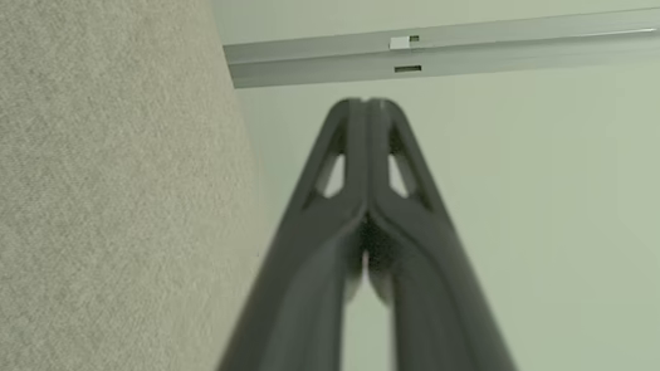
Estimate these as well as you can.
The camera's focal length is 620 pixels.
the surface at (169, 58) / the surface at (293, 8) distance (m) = 0.43
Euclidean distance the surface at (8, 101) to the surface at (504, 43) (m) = 0.64
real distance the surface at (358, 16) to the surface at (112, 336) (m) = 0.54
